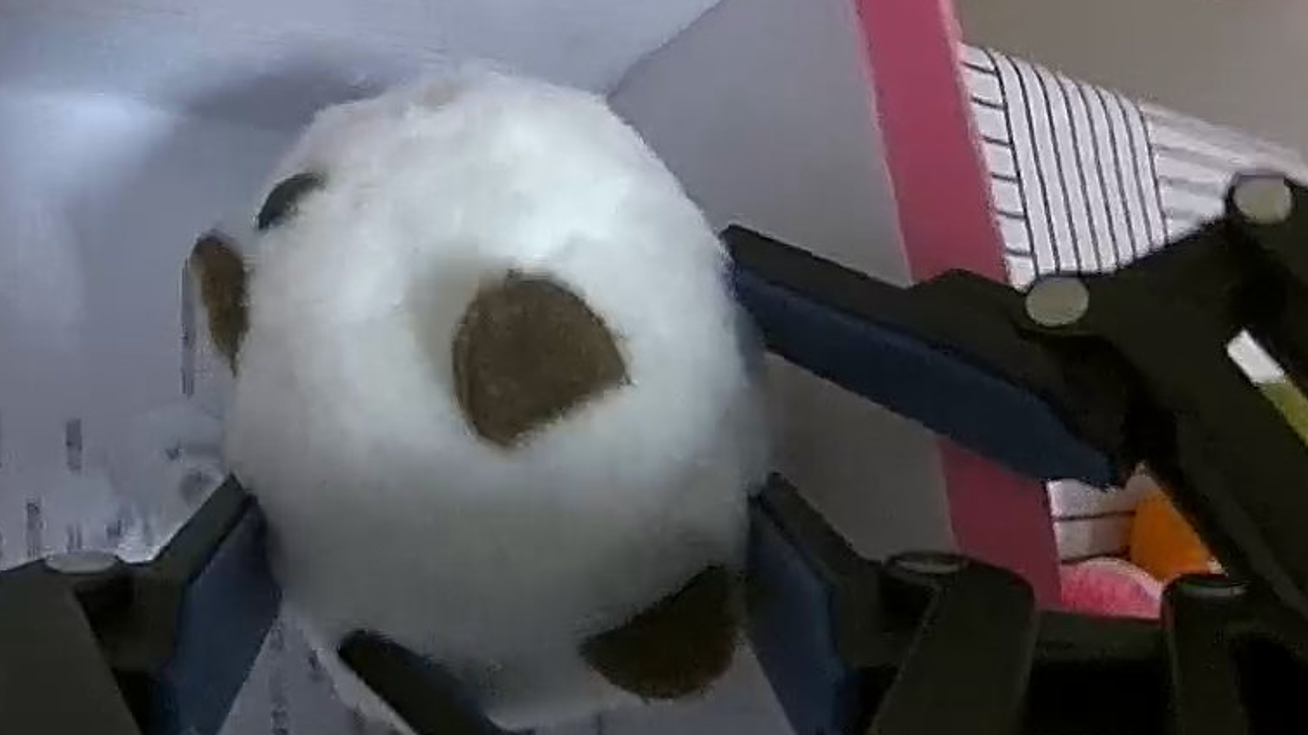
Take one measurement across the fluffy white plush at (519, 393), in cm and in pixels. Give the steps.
Actual size ≈ 6.0 cm
Endpoints: (235, 472), (743, 332)
Apparent size = √((743 − 235)² + (472 − 332)²) = 527 px
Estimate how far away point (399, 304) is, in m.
0.138
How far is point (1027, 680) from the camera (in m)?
0.080
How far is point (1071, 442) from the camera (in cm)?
12.0
